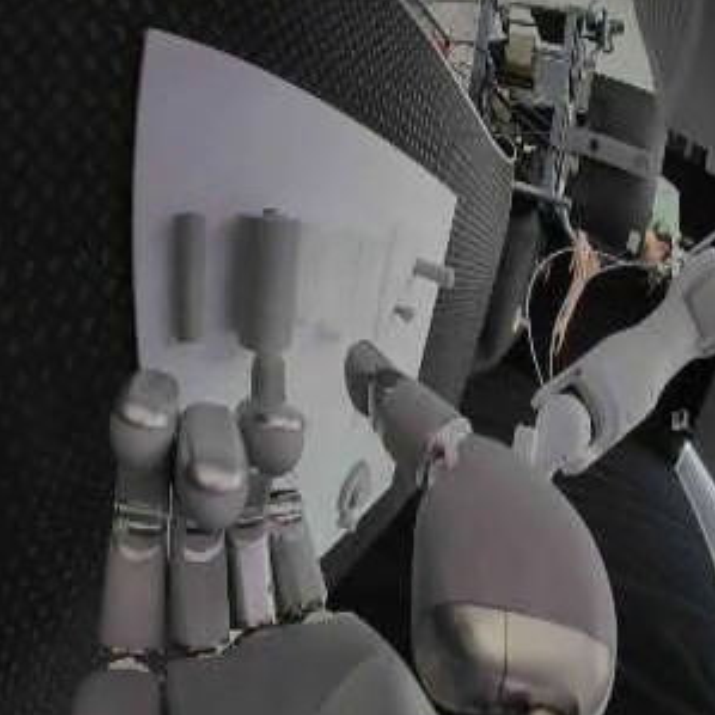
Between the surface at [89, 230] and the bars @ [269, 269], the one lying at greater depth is the bars @ [269, 269].
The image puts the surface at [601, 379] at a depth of 0.37m.
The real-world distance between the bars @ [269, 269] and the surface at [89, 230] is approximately 0.09m.
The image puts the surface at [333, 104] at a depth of 0.21m.
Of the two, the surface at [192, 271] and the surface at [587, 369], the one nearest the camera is the surface at [192, 271].
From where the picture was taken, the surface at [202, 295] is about 0.16m away.
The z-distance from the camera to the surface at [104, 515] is 0.13m.
